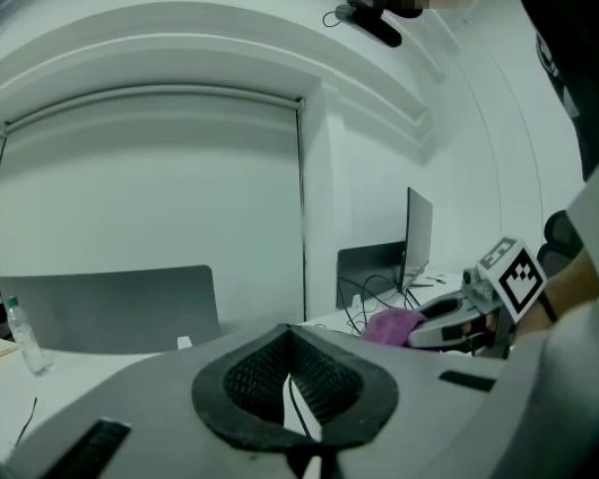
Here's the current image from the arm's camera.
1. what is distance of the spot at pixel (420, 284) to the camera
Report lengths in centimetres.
86.4 centimetres.
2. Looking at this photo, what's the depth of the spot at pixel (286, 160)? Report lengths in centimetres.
79.6 centimetres.
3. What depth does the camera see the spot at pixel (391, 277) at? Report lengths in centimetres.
80.4 centimetres.
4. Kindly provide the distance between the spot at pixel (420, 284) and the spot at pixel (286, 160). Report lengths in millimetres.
1008 millimetres.
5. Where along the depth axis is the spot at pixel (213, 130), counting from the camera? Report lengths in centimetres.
61.7 centimetres.
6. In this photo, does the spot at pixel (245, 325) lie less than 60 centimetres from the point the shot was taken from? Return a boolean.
False
